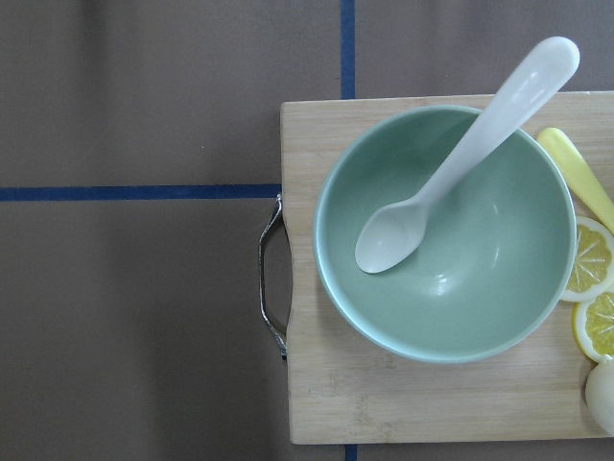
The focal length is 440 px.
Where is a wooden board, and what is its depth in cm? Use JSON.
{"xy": [357, 393], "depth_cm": 30.7}
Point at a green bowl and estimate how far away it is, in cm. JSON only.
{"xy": [484, 278], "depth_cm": 26.9}
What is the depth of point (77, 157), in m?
0.324
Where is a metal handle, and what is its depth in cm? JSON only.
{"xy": [278, 330], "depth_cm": 32.0}
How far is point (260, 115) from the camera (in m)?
0.321
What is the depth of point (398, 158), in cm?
26.5
